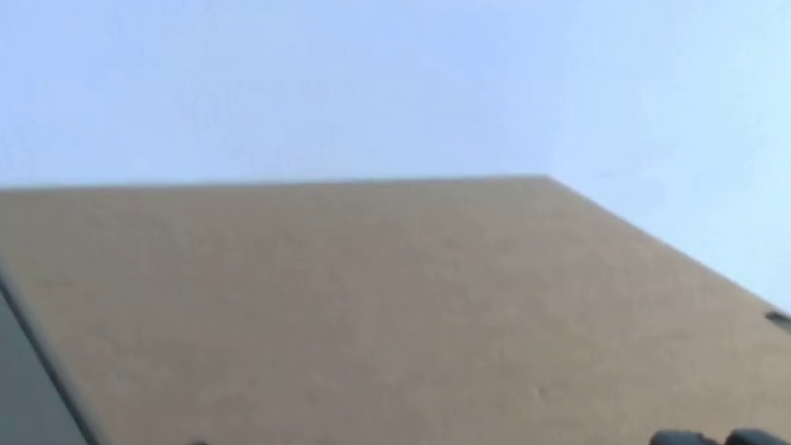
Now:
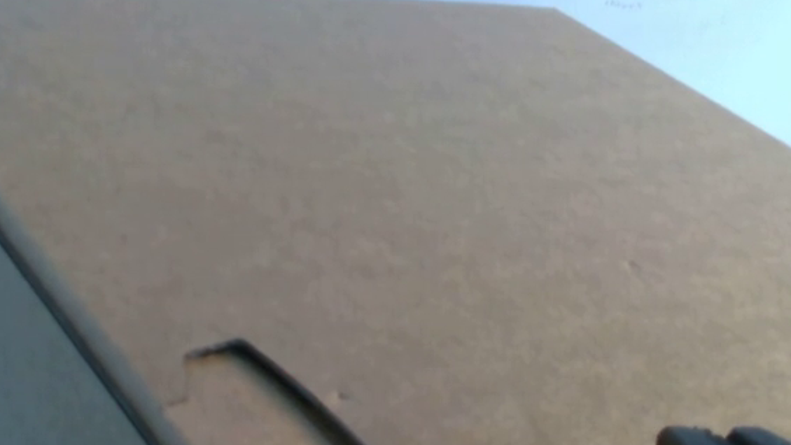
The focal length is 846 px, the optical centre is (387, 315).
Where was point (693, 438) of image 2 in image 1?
on the gripper
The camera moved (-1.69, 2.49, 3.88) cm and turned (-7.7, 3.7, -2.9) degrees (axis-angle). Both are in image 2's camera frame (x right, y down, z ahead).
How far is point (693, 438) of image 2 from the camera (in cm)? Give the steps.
Same point in image 1: it moves with the camera, so can't triangulate
Depth: about 10.8 cm
